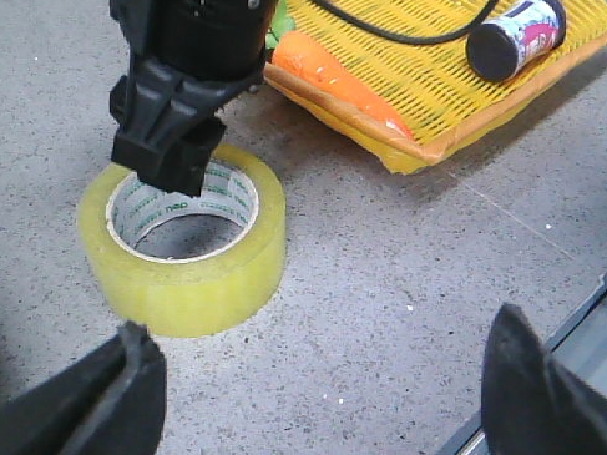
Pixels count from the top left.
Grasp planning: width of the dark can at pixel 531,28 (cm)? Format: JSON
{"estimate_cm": 4.1}
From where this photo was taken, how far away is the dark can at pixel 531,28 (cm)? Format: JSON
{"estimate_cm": 47.3}
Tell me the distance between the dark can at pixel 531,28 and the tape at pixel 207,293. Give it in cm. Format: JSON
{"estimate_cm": 32.9}
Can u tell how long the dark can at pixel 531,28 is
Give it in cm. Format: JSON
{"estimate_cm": 8.7}
